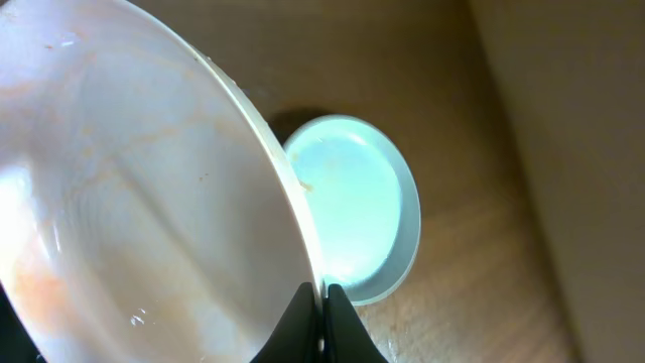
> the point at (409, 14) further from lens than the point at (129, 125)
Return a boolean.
true
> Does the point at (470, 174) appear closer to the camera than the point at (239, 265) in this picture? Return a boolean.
false
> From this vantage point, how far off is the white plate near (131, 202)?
approx. 14.1 cm
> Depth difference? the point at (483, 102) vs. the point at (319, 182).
approx. 20.7 cm
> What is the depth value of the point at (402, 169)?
approx. 38.9 cm
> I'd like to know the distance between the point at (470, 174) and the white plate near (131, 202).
approx. 45.8 cm
